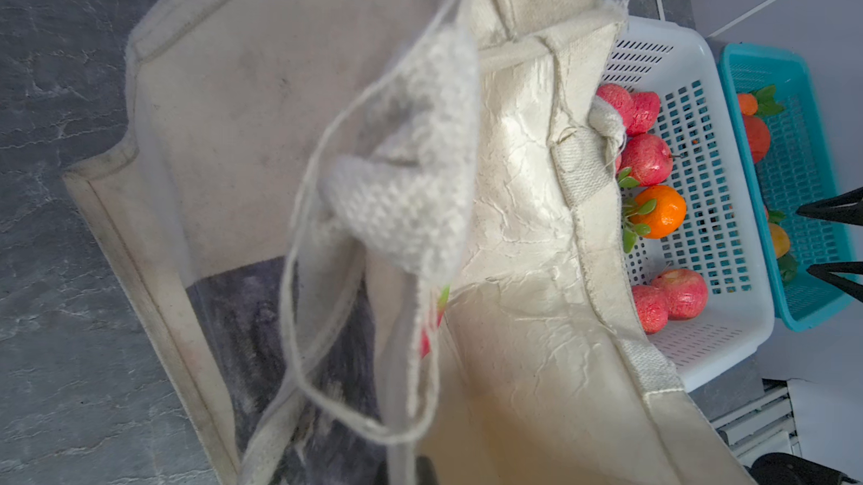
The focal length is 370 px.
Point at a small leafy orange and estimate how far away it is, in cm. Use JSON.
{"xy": [664, 220], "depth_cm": 44.2}
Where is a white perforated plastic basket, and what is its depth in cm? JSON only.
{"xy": [660, 59], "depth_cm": 44.2}
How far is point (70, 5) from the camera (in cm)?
27.1
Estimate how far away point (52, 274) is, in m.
0.250
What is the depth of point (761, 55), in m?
0.496
